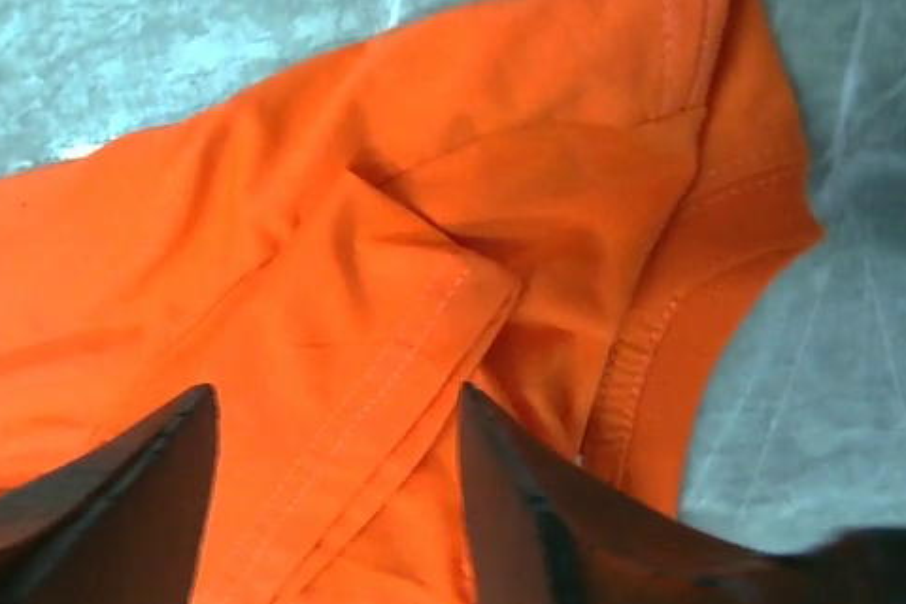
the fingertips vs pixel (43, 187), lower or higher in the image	lower
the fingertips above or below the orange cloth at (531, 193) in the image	below
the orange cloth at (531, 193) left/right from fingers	right by 5 cm
